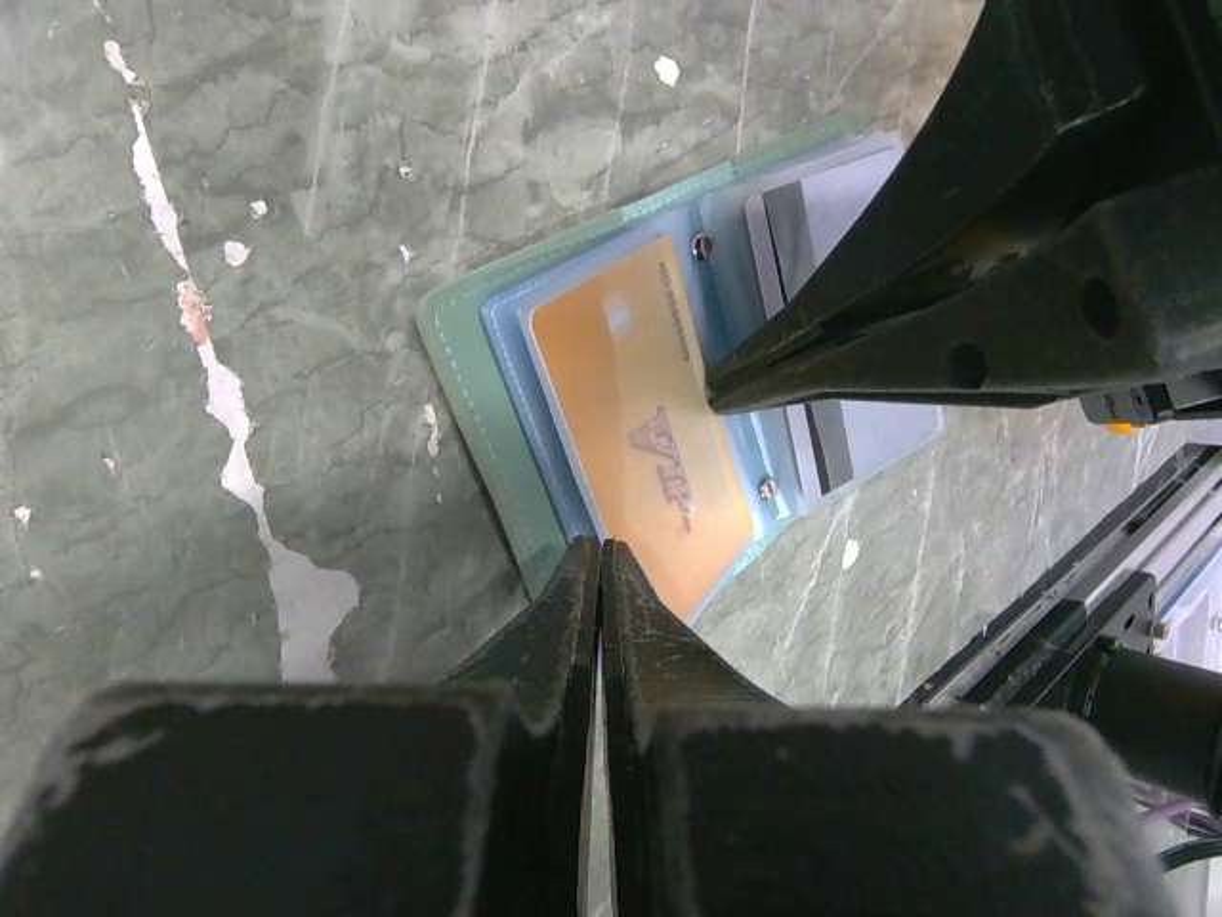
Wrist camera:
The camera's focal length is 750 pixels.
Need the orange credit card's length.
3.4 inches.
